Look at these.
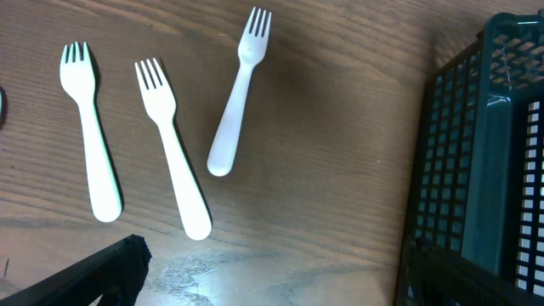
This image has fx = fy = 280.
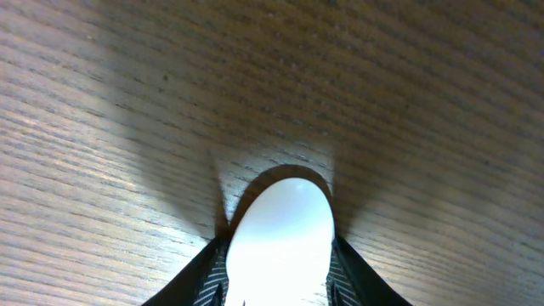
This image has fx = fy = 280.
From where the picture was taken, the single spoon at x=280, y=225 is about 83 mm away.
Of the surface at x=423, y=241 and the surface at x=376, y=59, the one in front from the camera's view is the surface at x=376, y=59.
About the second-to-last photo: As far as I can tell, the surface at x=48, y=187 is 229 mm from the camera.
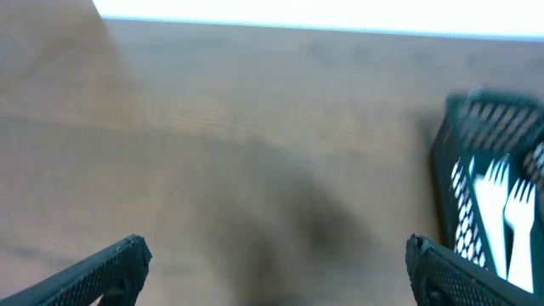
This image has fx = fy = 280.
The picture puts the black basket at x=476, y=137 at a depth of 343 mm.
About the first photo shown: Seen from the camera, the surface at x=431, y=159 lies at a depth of 249 mm.
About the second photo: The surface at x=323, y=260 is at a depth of 88 mm.
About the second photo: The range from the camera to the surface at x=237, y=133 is 76 mm.
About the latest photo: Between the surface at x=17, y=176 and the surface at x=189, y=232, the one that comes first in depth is the surface at x=189, y=232.
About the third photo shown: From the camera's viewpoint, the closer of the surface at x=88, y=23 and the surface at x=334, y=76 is the surface at x=334, y=76.
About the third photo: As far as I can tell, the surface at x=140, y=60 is 529 mm from the camera.
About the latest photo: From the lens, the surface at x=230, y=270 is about 282 mm away.
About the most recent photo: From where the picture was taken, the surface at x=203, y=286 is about 274 mm away.
